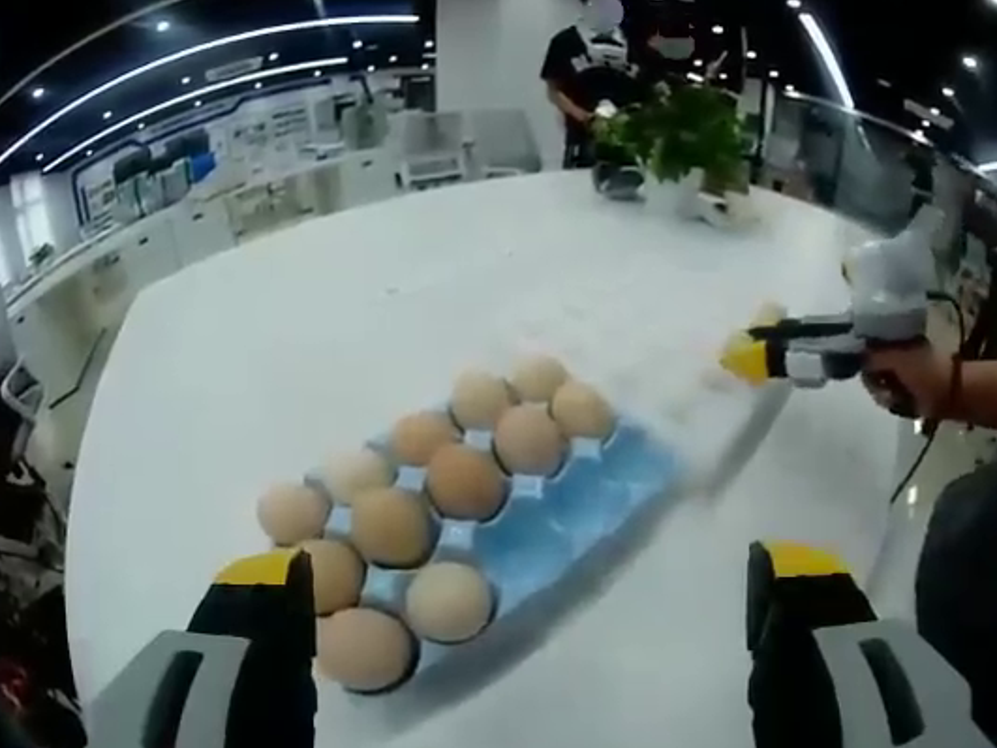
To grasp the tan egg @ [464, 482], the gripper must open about 4.4 cm.
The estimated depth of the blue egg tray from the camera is 20.7 cm.
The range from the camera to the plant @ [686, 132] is 69.9 cm.
